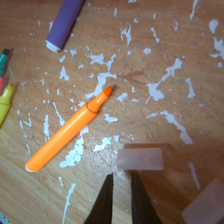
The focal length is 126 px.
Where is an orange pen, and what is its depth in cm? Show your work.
Position in the image: (67, 129)
Opposite edges: (28, 171), (111, 88)
Size in the image = √((111 - 28)² + (171 - 88)²) = 117 px
True size ≈ 12.1 cm
Depth = focal length × true size / size in the image = 126 × 12.1 / 117 = 13.0 cm
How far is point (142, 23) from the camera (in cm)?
11.4
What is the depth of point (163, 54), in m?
0.107
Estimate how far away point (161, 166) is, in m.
0.099
